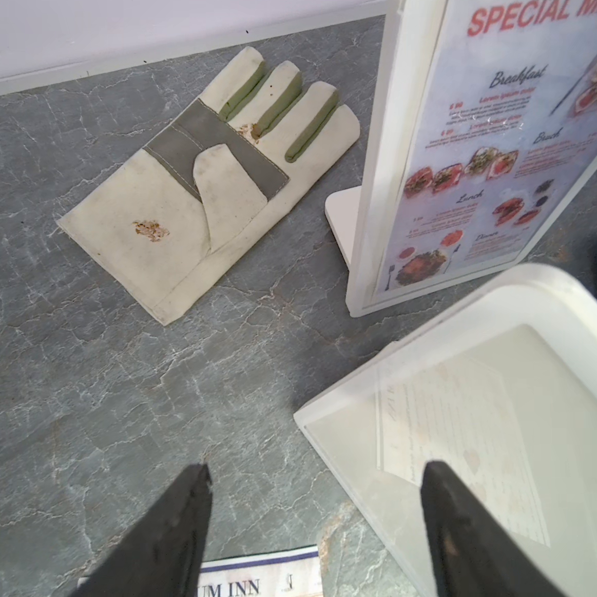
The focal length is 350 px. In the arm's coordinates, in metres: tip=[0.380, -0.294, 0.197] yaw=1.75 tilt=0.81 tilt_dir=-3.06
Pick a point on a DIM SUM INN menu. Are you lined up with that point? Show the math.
DIM SUM INN menu: at (549, 56)
Where the gripper would land if lowered straight down: (285, 440)
Offset right in the picture ≈ 0.104 m
Offset up in the picture ≈ 0.154 m
Picture right, in the arm's axes = (cos(yaw), sin(yaw)) = (cos(1.75), sin(1.75)) = (-0.178, 0.984)
Picture up, in the arm's axes = (-sin(yaw), cos(yaw)) = (-0.984, -0.178)
Move = offset right · picture right + offset up · picture up = 0.104 · (-0.178, 0.984) + 0.154 · (-0.984, -0.178) = (-0.170, 0.075) m
New position = tip + move = (0.380, -0.294) + (-0.170, 0.075) = (0.210, -0.219) m
Length of the move = √((-0.170)² + 0.075²) = 0.186 m
Lined up (within 0.02 m)? 0.186 ≥ 0.02, so no
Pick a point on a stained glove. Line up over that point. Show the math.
Stained glove: at (169, 223)
Where the gripper would land if lowered straight down: (285, 440)
Offset right in the picture ≈ -0.104 m
Offset up in the picture ≈ 0.166 m
Picture right, in the arm's axes = (cos(yaw), sin(yaw)) = (cos(1.75), sin(1.75)) = (-0.178, 0.984)
Picture up, in the arm's axes = (-sin(yaw), cos(yaw)) = (-0.984, -0.178)
Move = offset right · picture right + offset up · picture up = -0.104 · (-0.178, 0.984) + 0.166 · (-0.984, -0.178) = (-0.145, -0.132) m
New position = tip + move = (0.380, -0.294) + (-0.145, -0.132) = (0.235, -0.426) m
Length of the move = √((-0.145)² + (-0.132)²) = 0.196 m
Already lined up (within 0.02 m)? 0.196 ≥ 0.02, so no
